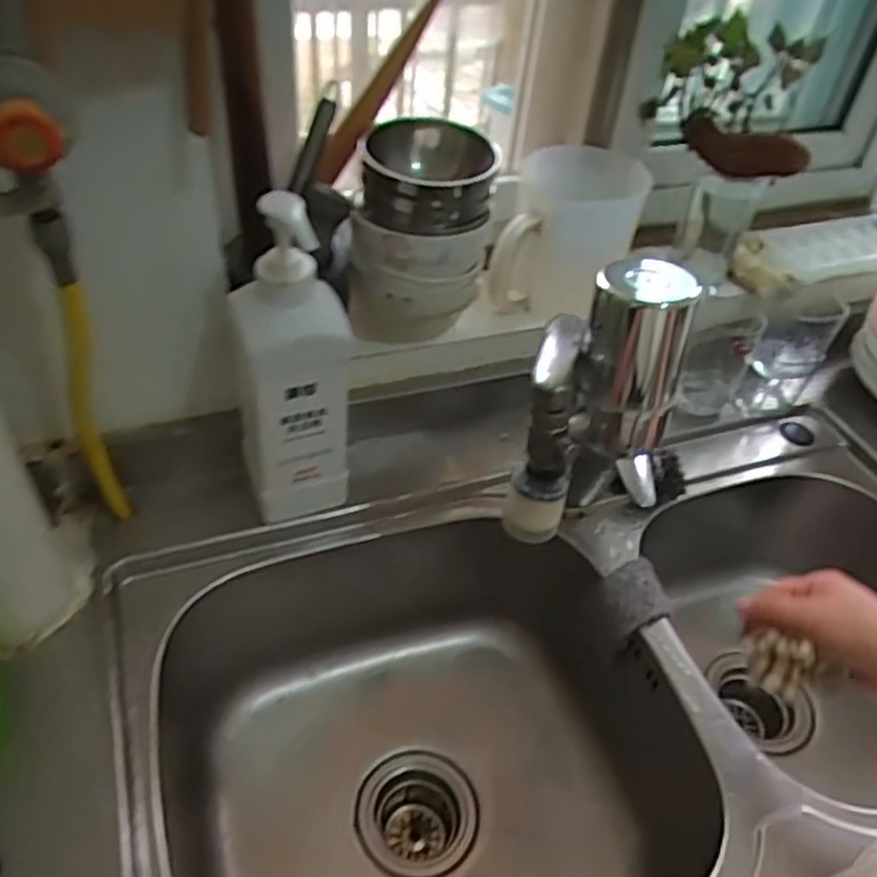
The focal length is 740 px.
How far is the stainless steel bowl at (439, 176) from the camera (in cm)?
65.6
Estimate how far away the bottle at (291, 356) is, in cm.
60.0
